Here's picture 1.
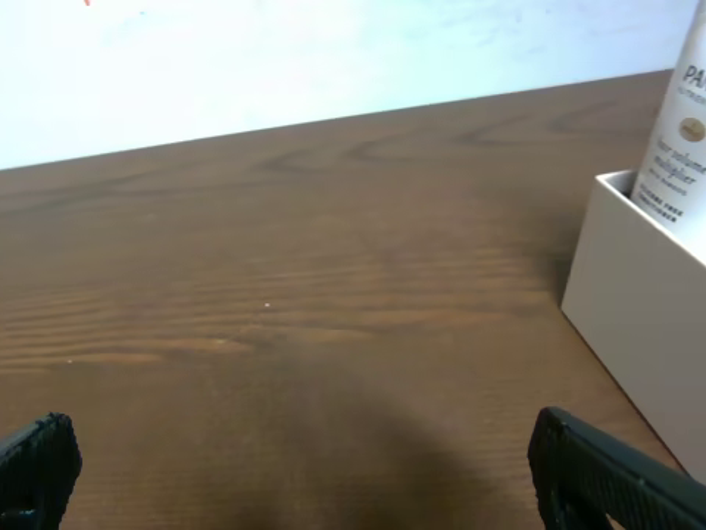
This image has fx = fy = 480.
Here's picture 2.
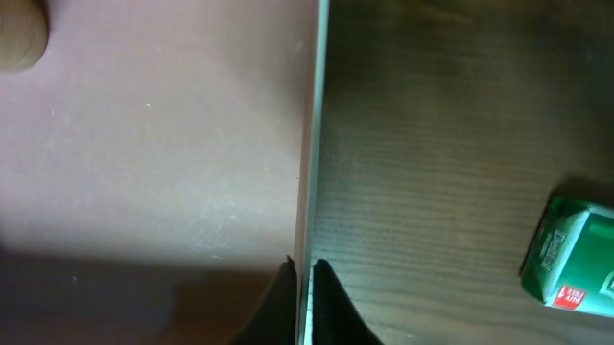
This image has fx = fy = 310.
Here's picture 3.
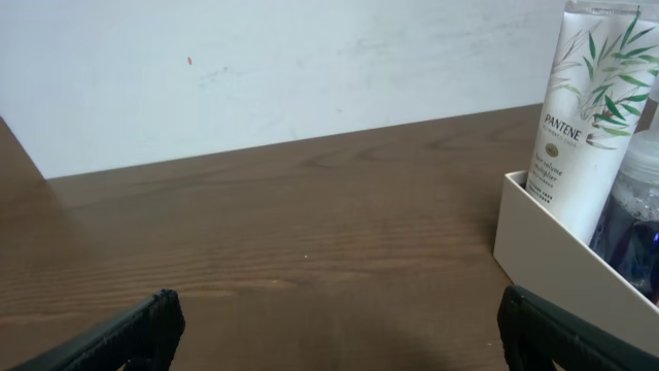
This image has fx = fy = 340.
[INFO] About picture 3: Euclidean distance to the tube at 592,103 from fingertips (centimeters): 19.7
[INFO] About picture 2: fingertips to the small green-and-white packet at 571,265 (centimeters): 14.5
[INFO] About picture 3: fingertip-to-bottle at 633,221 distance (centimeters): 22.8
